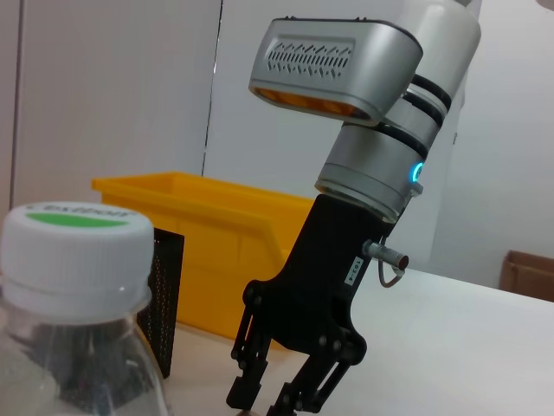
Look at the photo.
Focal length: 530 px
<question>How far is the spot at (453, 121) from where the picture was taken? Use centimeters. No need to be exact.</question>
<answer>roughly 80 cm</answer>
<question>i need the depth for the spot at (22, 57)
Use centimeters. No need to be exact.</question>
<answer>roughly 53 cm</answer>
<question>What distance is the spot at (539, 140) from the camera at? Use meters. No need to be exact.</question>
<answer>roughly 2.36 m</answer>
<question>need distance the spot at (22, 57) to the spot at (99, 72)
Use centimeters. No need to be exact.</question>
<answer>roughly 11 cm</answer>
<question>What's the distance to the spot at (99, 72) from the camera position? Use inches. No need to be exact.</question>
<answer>roughly 25 in</answer>
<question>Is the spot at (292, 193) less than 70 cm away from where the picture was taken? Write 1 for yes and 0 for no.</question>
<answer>0</answer>
